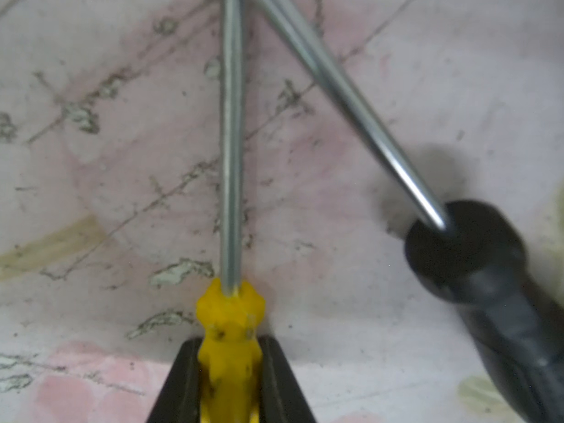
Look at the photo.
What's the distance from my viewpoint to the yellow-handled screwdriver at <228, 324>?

8.1 cm or so.

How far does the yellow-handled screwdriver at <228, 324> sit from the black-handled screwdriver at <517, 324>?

Estimated: 6.5 cm.

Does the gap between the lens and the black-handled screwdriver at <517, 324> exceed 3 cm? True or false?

True.

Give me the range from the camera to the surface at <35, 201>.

Approximately 6.6 cm.

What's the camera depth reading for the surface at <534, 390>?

Depth: 8.6 cm.

